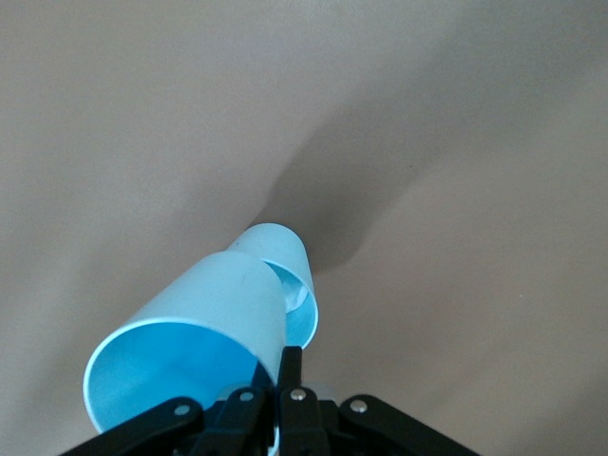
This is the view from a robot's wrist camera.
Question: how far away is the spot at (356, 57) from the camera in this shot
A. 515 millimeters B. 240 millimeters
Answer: B

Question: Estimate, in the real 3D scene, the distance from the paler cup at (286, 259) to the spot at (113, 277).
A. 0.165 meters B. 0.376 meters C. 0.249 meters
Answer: A

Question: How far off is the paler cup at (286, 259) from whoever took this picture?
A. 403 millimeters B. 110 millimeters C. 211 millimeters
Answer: C

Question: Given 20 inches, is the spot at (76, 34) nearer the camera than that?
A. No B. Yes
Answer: B

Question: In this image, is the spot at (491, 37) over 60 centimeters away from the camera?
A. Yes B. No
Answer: B

